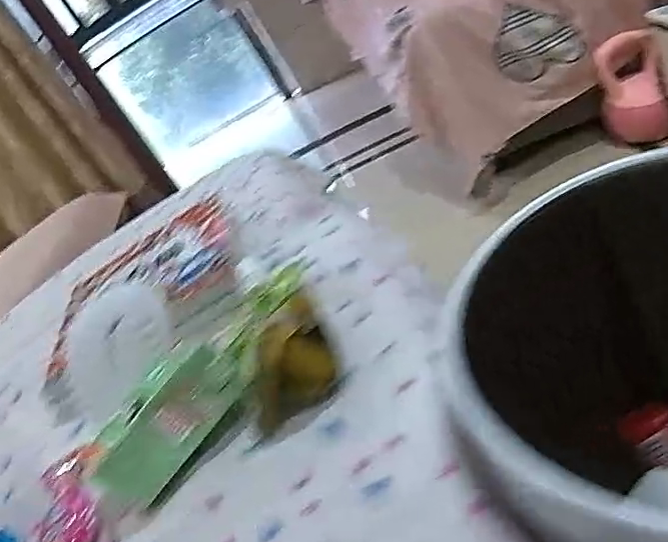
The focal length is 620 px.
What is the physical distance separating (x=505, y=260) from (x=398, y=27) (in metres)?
1.334

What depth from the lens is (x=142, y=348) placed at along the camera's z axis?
0.308 metres

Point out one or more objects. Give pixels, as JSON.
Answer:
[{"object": "red can", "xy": [666, 443]}]

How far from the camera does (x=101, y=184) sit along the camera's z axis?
221.1 centimetres

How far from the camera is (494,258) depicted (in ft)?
0.807

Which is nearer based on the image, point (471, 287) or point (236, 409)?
point (471, 287)

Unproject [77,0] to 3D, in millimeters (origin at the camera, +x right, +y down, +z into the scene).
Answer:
(-1494, -1748, 3305)

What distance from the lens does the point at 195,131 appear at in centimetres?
372.3

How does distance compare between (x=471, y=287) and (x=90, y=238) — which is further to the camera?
(x=90, y=238)

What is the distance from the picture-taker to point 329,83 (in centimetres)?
357.9

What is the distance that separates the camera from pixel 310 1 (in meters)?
2.098

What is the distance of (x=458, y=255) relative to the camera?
4.227 ft

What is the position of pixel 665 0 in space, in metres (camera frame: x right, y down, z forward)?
(0.731, -0.660, 1.161)

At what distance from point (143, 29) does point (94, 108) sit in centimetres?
151.7

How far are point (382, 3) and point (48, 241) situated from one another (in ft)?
3.930

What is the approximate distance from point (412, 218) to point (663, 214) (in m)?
1.287

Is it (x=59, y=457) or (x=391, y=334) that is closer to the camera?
(x=391, y=334)

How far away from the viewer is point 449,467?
0.648 feet
